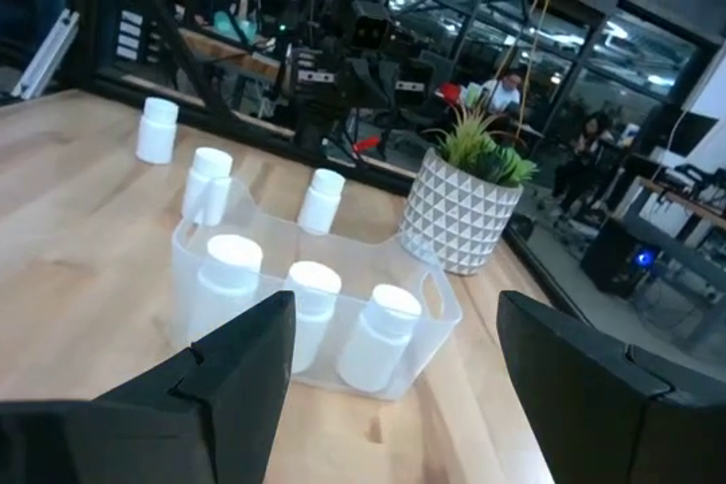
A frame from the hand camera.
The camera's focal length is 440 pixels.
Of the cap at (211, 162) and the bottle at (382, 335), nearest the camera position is the bottle.
